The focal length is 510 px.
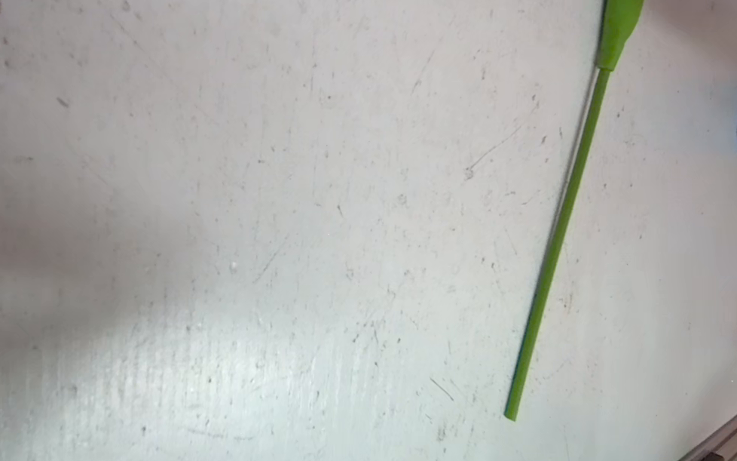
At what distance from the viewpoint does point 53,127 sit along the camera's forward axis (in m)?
0.100

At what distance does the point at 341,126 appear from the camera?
0.155 metres

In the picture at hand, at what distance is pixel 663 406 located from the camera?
40.9 cm

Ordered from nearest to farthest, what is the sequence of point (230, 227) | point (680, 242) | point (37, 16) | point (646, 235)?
point (37, 16) < point (230, 227) < point (646, 235) < point (680, 242)

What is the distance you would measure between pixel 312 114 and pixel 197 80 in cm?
3.7

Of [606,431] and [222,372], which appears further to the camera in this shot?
[606,431]

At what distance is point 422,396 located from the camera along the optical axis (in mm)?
204

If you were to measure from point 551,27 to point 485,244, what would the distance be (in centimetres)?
9.4

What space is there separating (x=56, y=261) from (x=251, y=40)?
7.0 cm

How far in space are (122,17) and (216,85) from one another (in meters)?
0.026

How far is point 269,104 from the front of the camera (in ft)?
0.447

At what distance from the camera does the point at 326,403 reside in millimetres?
168

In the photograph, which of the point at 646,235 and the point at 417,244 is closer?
the point at 417,244

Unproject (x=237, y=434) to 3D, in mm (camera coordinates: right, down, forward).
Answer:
(-39, 55, 145)

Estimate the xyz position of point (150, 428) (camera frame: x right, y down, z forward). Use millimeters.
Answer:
(-57, 48, 126)

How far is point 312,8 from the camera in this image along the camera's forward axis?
141 mm

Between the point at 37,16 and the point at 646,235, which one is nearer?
the point at 37,16

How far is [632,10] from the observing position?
0.255 m

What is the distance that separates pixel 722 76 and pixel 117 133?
1.394ft

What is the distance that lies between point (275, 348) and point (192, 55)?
0.266 feet

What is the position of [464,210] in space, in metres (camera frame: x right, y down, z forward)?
(0.036, -0.008, 0.204)

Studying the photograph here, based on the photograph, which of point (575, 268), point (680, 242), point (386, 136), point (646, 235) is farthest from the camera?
point (680, 242)

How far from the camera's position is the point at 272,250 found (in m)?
0.144
